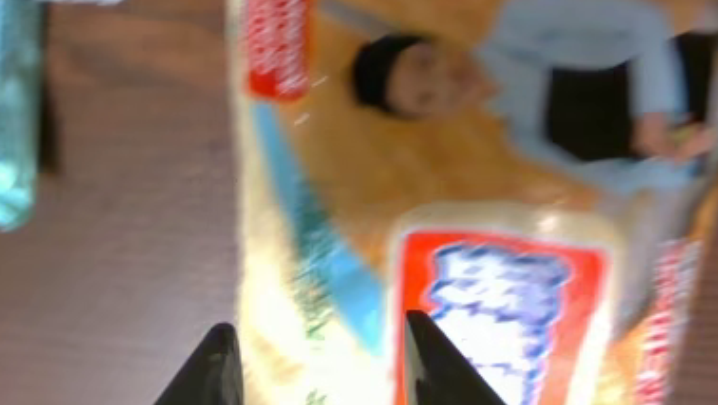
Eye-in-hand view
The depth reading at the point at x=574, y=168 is 13.9 centimetres.
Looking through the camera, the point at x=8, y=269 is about 18.6 centimetres away.
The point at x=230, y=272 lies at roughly 18.6 centimetres from the camera.
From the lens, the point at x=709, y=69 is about 13.9 centimetres away.
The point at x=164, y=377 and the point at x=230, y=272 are 3.9 centimetres apart.
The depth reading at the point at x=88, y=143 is 18.2 centimetres.
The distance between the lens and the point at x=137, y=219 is 18.4 centimetres.
